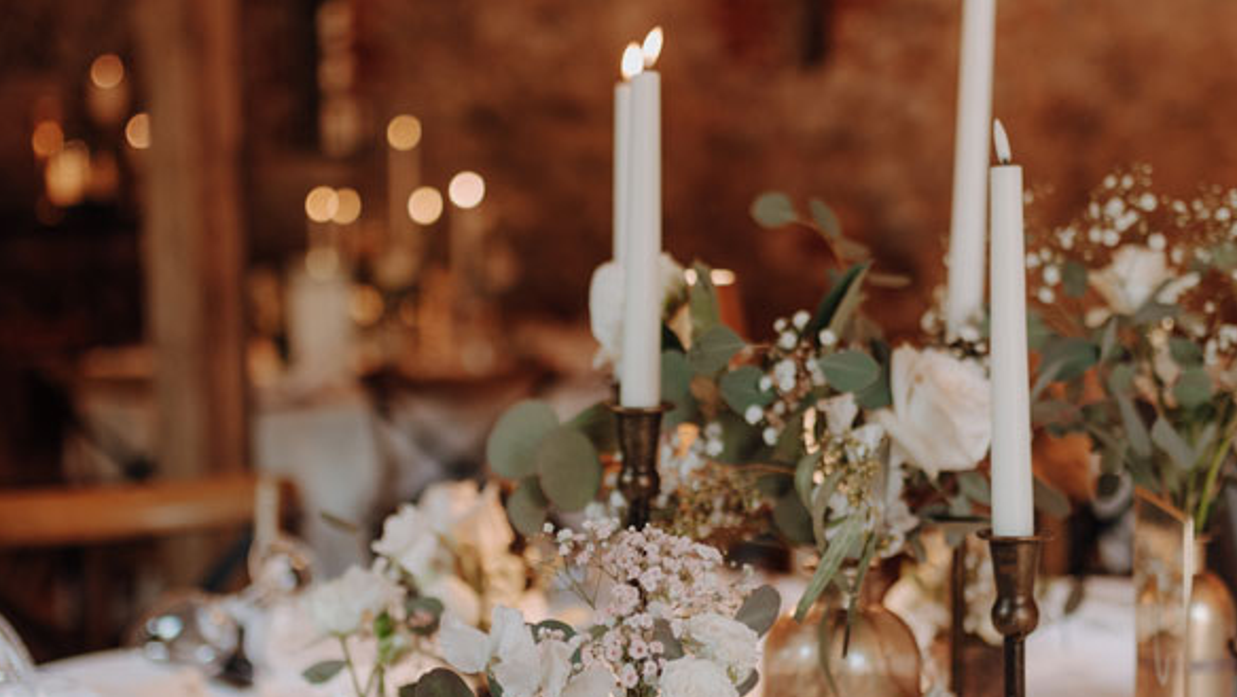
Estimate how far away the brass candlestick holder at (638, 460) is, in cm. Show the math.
Opposite edges: (639, 407), (633, 529)
True span ~ 7.5 cm
Apparent span = sqrt((639 - 633)**2 + (529 - 407)**2) = 122 px
Focal length ~ 1880 px
Distance = focal length * true span / apparent span = 1880 * 7.5 / 122 = 115.6 cm
